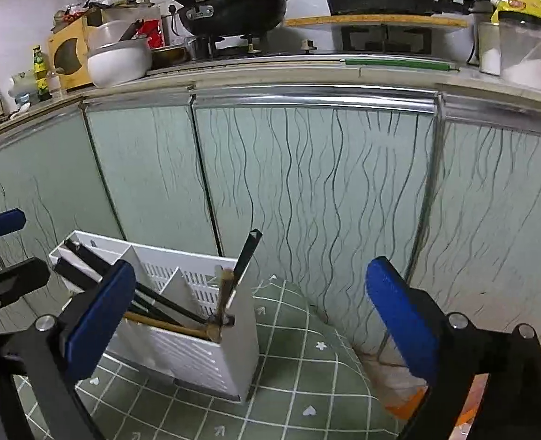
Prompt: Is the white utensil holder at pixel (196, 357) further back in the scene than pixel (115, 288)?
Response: Yes.

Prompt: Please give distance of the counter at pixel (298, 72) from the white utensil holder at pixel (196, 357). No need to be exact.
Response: 16 inches.

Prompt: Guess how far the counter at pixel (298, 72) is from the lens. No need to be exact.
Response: 16 inches.

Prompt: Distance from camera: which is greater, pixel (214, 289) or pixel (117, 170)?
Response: Pixel (117, 170).

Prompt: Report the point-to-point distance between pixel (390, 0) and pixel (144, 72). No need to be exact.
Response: 25 inches.

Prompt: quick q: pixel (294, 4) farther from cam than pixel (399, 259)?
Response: Yes.

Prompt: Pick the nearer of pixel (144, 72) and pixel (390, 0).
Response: Pixel (390, 0).

